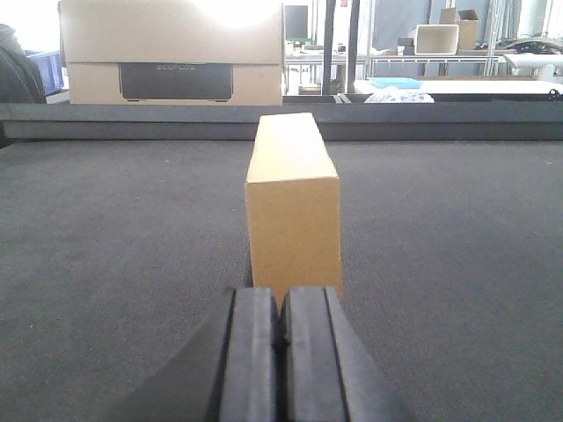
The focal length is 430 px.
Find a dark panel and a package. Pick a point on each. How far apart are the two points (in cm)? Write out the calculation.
Dark panel: pixel (177, 82), depth ~ 96.2 cm
Package: pixel (292, 207), depth ~ 24.9 cm
Offset in the image plane ~ 33.8 cm
Depth offset = 96.2 - 24.9 = 71.3 cm
Distance = sqrt(offset in the image plane**2 + depth offset**2) = sqrt(33.8**2 + 71.3**2) = 78.9 cm
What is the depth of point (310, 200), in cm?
24.8
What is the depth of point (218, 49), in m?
0.94
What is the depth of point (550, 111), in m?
0.95
